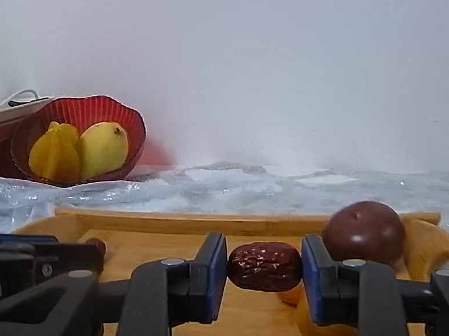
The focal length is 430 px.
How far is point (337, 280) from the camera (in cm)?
10.0
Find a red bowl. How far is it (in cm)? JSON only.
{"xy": [85, 111], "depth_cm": 68.0}
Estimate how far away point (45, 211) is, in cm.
44.6
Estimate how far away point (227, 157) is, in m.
0.730
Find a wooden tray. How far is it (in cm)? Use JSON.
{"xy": [255, 325], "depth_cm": 25.3}
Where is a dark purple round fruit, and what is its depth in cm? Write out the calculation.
Location: (366, 230)
Edge pixels: (324, 228), (405, 234)
Apparent span = sqrt((405 - 324)**2 + (234 - 228)**2) = 81 px
Real span ~ 6.0 cm
Depth = focal length * real span / apparent span = 430 * 6.0 / 81 = 31.9 cm
